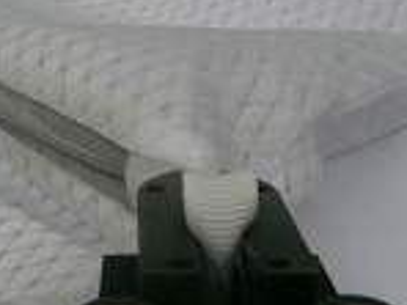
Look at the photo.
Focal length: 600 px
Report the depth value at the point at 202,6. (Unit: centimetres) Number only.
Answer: 23.9
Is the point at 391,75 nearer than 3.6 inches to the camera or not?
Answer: no
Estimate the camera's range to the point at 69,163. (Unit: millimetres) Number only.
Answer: 175
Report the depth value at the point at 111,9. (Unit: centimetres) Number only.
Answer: 23.7
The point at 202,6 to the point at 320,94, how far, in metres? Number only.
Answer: 0.082
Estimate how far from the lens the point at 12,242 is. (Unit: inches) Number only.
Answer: 6.3
